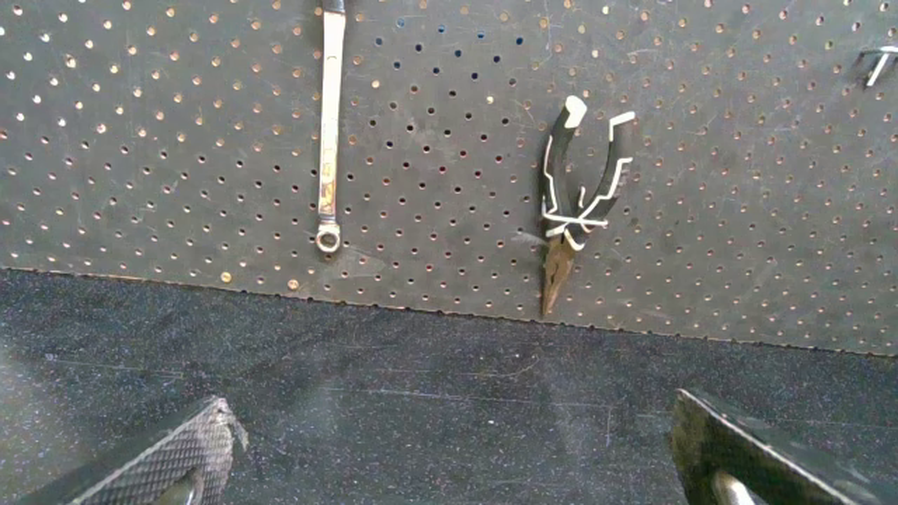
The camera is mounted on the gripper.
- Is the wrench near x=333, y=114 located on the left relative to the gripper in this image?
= yes
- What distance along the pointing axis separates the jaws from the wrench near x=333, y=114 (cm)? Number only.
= 24.6
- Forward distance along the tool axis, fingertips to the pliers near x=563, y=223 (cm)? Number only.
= 24.1
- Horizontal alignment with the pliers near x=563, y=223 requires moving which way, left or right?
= right
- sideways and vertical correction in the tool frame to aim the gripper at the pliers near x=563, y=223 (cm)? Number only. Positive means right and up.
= 7.5, -5.4
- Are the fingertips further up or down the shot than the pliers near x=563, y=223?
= down
